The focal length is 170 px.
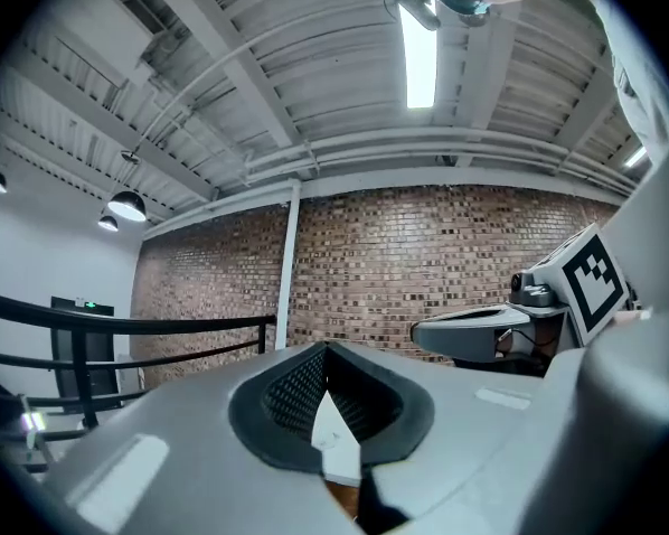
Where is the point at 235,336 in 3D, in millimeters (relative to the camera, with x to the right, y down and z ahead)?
(-1214, 864, 1826)

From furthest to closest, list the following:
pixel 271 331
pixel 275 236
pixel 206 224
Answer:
pixel 206 224 → pixel 275 236 → pixel 271 331

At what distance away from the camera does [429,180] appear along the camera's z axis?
5.290 feet

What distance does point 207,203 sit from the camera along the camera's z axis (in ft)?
7.967

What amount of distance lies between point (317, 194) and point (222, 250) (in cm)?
159.1

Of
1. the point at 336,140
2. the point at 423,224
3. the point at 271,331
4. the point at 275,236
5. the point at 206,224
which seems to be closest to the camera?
the point at 336,140

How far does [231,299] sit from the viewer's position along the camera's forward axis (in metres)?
1.950

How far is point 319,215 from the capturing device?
186.4cm

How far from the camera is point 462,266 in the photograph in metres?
1.374

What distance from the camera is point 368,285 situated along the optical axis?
156.7cm

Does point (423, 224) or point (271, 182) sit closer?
point (423, 224)

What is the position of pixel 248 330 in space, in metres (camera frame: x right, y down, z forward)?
(-1.000, 0.755, 1.795)

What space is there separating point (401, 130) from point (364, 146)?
25.41 inches

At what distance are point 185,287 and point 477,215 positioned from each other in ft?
13.732

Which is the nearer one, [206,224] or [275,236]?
[275,236]

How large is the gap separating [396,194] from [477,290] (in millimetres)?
1245

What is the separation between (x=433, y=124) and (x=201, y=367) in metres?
4.335

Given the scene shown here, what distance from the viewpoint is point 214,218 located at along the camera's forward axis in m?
2.390

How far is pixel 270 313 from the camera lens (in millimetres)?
1762

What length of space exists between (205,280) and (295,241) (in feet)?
5.297

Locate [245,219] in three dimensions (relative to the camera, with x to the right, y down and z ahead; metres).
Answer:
(-1.257, -0.673, 2.163)

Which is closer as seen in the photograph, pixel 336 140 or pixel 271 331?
pixel 336 140

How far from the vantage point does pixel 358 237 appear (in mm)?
1689
